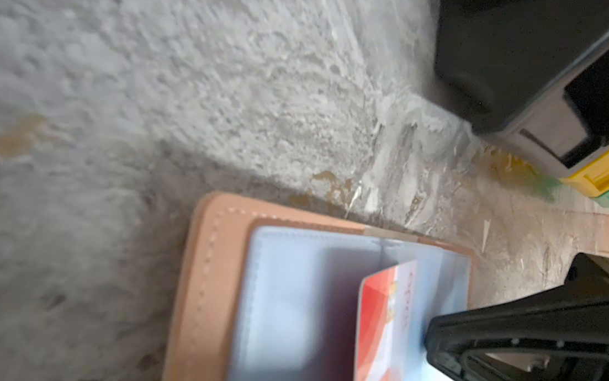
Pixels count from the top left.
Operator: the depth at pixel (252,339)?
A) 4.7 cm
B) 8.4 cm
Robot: B) 8.4 cm
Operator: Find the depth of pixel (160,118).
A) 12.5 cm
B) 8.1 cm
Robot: B) 8.1 cm
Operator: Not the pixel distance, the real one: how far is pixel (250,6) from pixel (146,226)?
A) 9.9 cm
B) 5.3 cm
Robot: B) 5.3 cm
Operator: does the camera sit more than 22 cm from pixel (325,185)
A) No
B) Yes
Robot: A) No
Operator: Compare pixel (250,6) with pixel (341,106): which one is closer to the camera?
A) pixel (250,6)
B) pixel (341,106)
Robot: A) pixel (250,6)
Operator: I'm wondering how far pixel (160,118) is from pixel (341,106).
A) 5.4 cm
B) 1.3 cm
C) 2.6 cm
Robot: A) 5.4 cm
